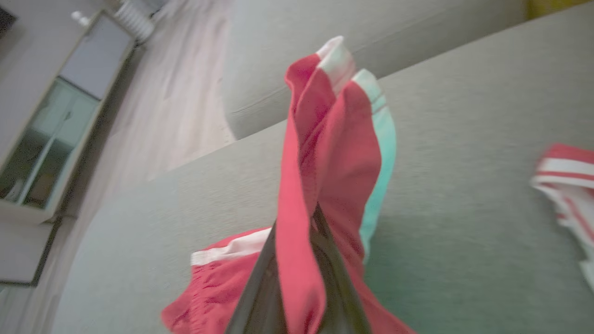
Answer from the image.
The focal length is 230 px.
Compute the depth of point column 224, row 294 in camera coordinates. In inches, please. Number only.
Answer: 7.5
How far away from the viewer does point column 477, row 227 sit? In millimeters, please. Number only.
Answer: 158
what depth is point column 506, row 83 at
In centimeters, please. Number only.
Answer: 19.2
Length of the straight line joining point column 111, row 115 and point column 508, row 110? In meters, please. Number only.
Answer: 2.785
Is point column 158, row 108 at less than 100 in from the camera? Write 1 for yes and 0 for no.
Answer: 1
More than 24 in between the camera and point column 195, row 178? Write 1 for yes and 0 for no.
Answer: 0
